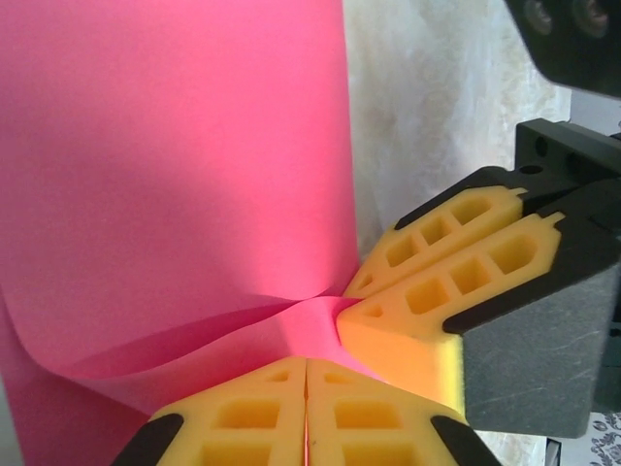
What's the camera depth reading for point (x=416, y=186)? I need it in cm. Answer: 16.2 cm.
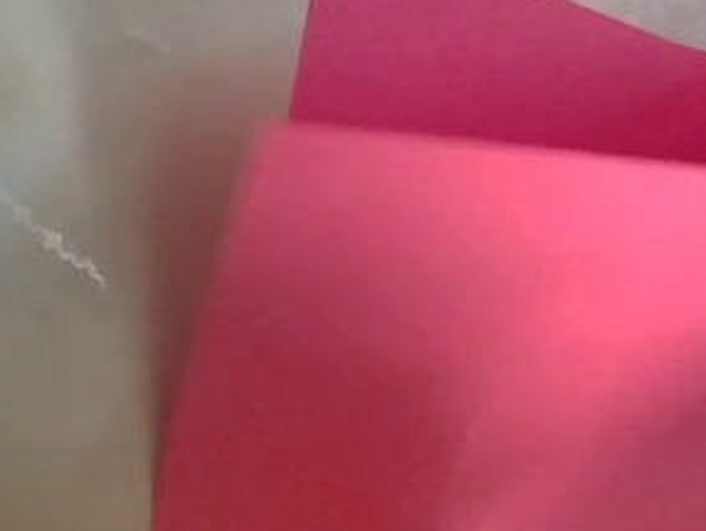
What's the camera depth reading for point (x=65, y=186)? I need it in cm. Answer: 6.2 cm.
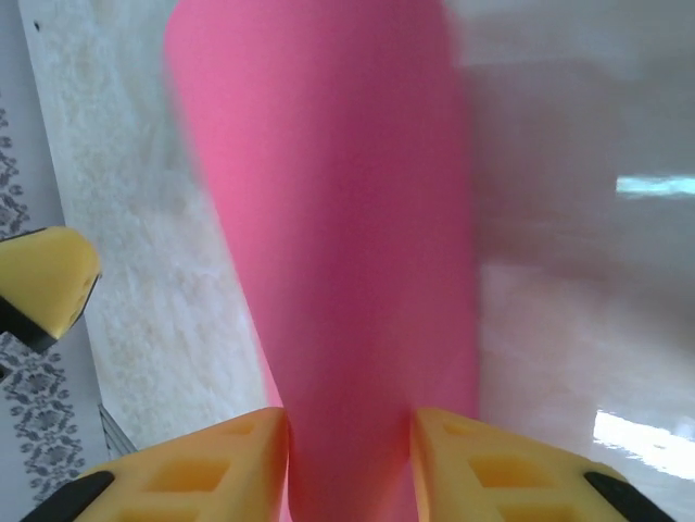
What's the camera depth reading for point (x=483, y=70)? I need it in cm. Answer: 11.6 cm.
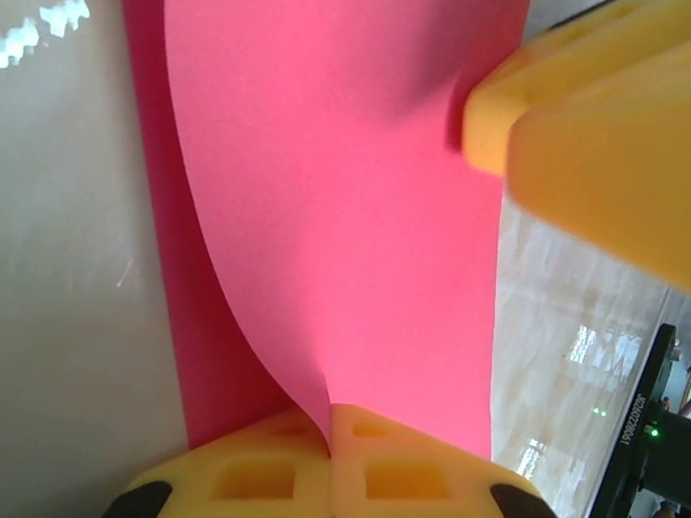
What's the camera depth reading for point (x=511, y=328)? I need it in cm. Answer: 16.8 cm.
